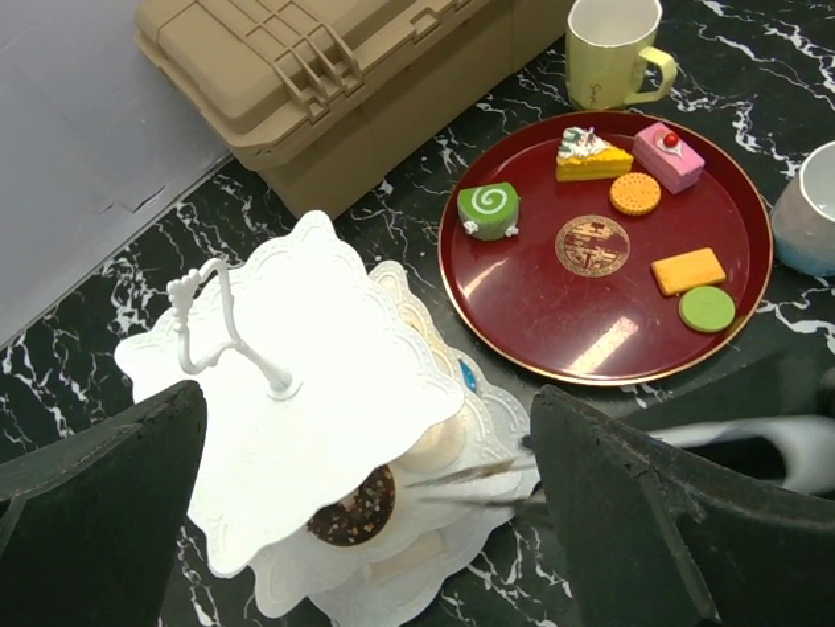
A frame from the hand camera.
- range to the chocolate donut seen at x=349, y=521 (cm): 36.1
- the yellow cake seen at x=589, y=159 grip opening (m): 0.044
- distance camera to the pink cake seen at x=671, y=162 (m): 0.545
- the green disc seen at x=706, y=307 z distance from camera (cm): 51.0
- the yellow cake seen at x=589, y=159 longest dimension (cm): 6.9
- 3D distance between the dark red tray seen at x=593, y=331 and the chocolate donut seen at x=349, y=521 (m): 0.304
